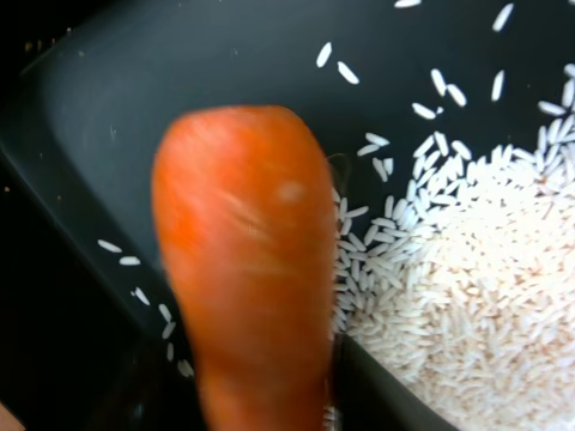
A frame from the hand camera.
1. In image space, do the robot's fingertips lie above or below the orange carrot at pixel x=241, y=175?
Below
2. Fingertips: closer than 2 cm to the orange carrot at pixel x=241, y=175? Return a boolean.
False
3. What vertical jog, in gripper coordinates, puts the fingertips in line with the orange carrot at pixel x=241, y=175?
4.5 cm up
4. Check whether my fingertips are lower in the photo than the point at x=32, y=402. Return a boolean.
False
